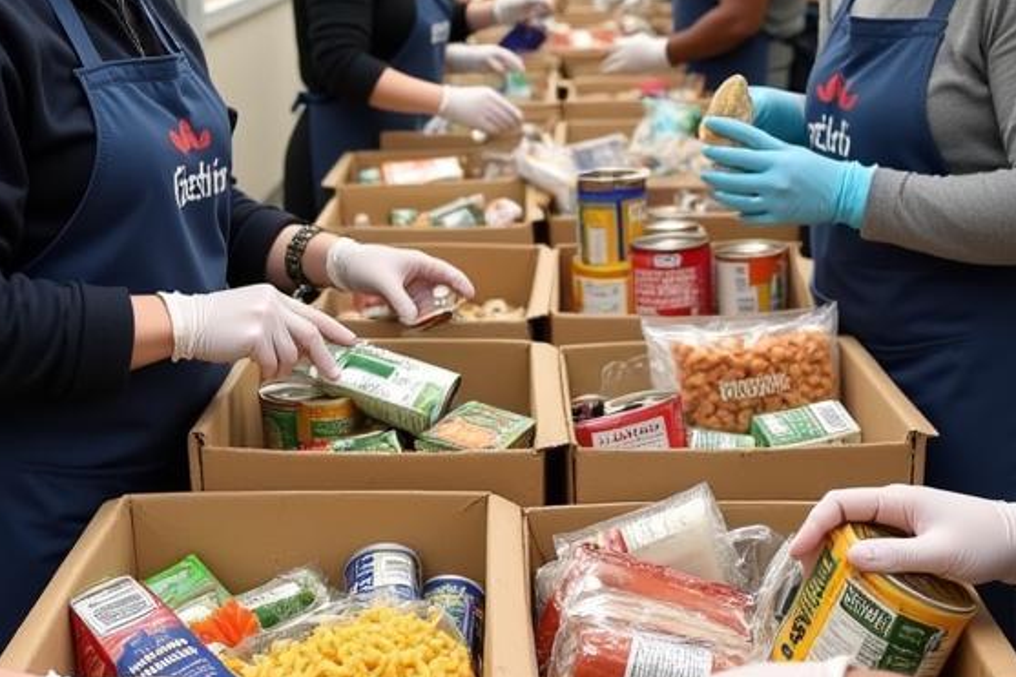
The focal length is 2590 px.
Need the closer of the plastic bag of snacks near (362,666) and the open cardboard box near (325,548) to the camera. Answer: The plastic bag of snacks is closer to the camera.
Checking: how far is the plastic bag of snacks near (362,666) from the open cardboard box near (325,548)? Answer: Estimated: 12.0 inches.
